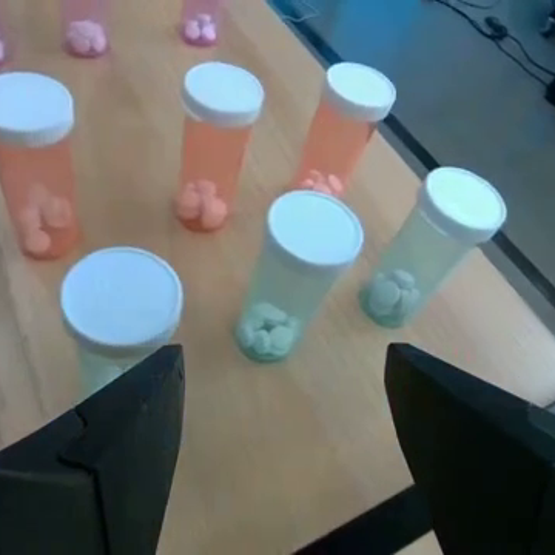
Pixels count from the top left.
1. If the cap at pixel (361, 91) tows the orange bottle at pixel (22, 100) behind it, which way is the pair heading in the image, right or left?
right
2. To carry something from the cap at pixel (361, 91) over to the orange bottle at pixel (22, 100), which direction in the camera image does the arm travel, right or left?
left
